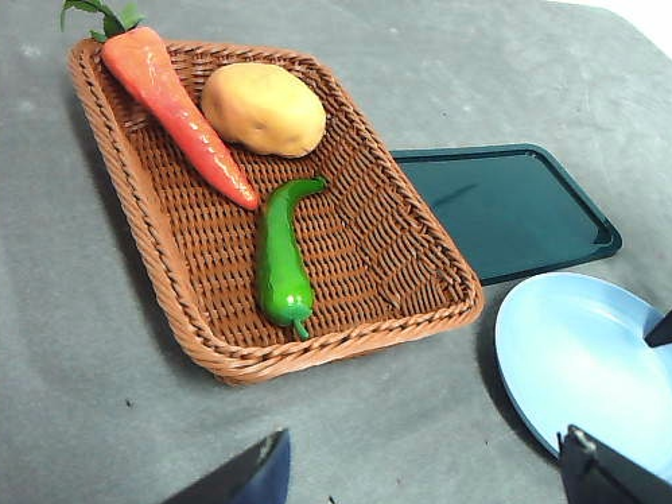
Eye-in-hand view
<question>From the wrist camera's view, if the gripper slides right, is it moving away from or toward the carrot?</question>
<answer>away from</answer>
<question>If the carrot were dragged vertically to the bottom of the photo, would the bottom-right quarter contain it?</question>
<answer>no</answer>
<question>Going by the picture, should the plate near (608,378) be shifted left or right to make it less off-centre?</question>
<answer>left</answer>
